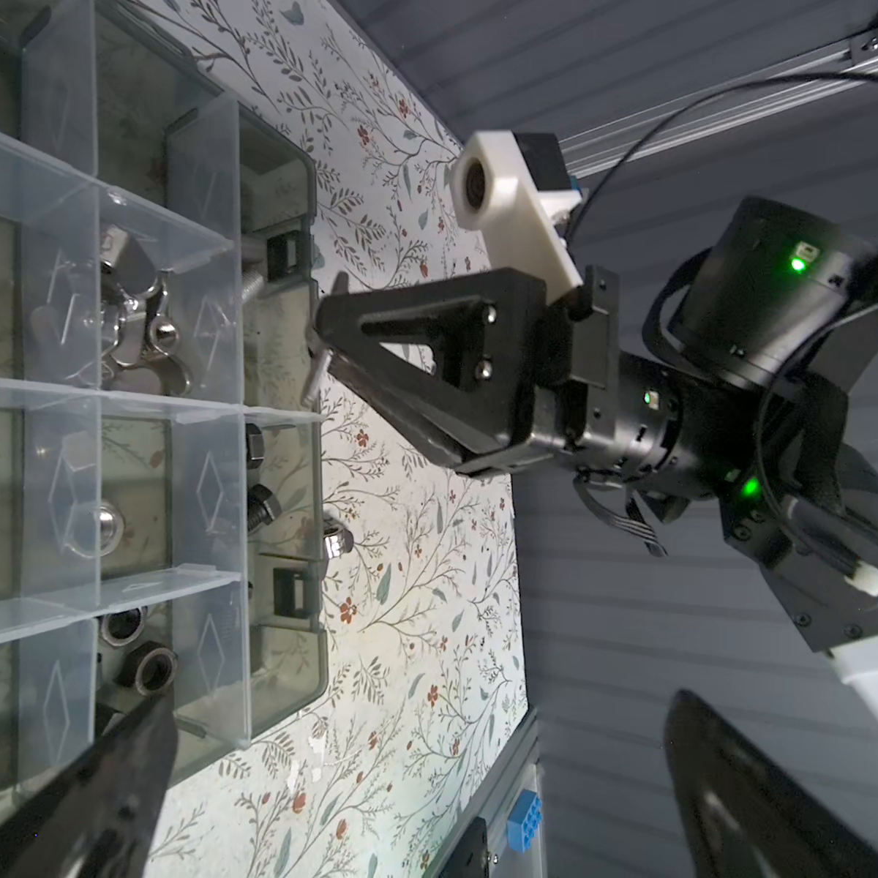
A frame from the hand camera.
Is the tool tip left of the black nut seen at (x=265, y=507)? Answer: No
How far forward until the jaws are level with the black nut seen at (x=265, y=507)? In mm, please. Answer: 177
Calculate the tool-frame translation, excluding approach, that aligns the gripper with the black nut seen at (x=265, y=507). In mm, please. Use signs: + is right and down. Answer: [-85, 72]
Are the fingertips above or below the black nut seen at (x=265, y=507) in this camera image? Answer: Below
